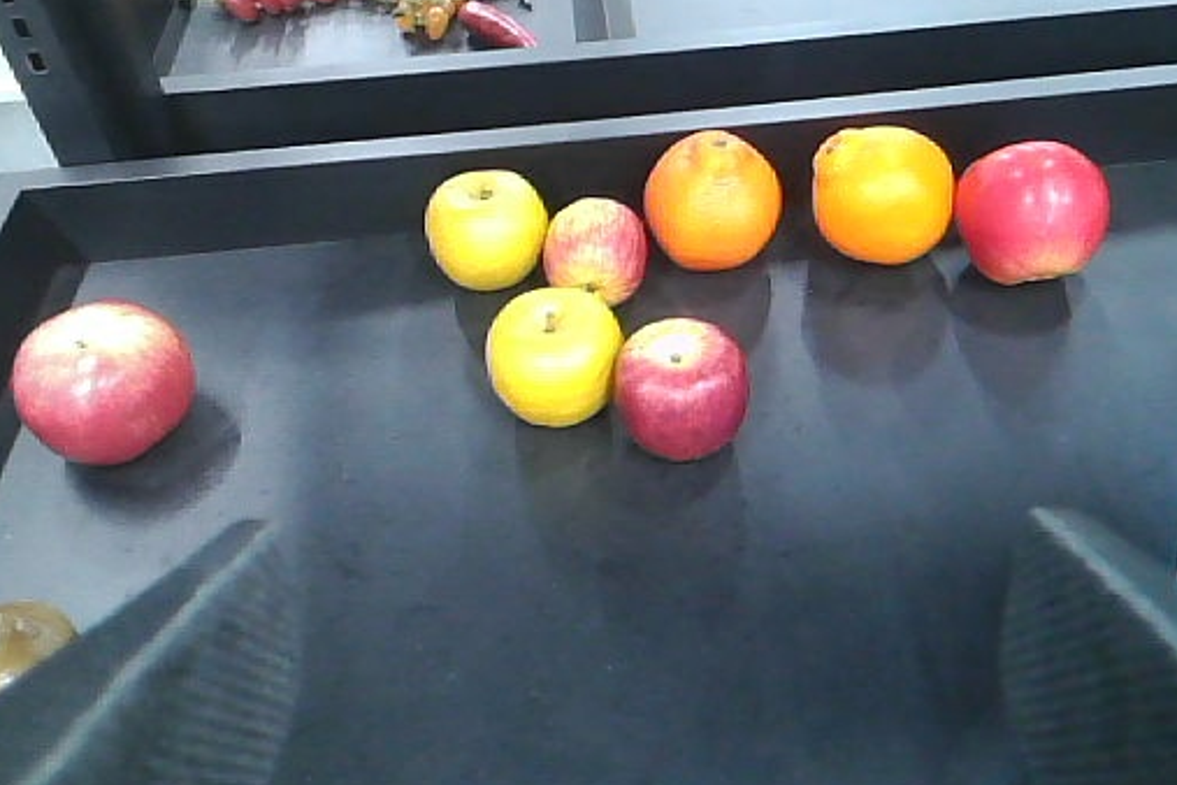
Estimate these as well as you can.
[request] How wide does the hand have to open to take the apple at (679, 370)?
[reply] 7.3 cm
